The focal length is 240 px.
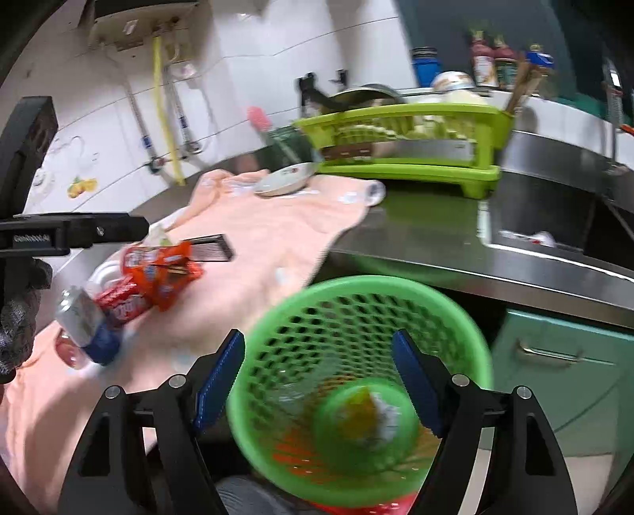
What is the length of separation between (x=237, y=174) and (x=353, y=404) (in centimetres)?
78.4

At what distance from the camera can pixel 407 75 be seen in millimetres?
500

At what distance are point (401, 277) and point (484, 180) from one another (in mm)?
256

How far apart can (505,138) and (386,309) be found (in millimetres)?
488

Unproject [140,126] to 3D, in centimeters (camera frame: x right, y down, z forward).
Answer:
(-53.2, -43.3, 49.8)

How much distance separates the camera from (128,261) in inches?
13.32

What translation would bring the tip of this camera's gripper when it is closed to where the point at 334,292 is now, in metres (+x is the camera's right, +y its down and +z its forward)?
(0.024, -0.004, 0.199)

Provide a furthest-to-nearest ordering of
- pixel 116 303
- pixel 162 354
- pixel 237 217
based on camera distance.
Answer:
pixel 237 217 → pixel 116 303 → pixel 162 354

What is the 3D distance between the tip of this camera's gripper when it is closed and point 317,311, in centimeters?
20.8

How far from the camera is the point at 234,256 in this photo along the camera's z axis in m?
0.381

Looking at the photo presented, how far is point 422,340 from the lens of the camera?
29.8cm

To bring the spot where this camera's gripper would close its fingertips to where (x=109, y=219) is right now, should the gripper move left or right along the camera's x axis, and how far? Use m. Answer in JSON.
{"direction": "left", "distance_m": 0.138}

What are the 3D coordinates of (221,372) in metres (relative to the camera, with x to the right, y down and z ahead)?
(-0.036, 0.039, 0.082)

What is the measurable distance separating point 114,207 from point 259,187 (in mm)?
450

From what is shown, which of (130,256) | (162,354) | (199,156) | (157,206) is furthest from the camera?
(199,156)

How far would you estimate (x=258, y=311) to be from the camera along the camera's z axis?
0.321m

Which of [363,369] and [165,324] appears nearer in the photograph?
[165,324]

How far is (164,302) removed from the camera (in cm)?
30.5

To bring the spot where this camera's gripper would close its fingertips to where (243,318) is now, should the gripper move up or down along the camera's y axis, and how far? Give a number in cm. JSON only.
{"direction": "down", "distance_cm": 2.9}

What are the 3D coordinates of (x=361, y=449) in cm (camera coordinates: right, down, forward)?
(7.9, 31.2, 33.2)

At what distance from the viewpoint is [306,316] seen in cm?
33.2

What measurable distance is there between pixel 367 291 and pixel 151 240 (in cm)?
40.3

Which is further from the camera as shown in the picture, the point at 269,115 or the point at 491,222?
the point at 269,115

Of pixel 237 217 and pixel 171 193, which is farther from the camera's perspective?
pixel 171 193

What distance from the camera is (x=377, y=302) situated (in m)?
0.324

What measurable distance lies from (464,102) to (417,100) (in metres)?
0.146

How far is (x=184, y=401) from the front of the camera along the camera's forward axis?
64 mm
